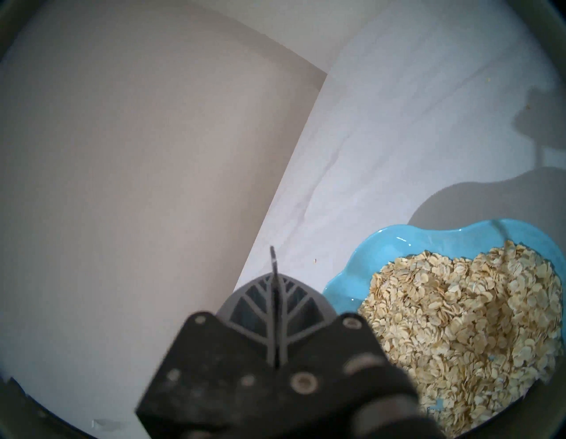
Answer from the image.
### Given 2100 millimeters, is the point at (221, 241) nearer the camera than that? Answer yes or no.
yes

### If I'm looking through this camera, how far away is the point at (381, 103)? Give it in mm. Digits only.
388

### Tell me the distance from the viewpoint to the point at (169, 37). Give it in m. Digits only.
0.784

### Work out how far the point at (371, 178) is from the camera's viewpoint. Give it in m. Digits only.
0.332

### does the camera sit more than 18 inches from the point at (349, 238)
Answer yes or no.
no

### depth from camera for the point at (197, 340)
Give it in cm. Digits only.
6.1

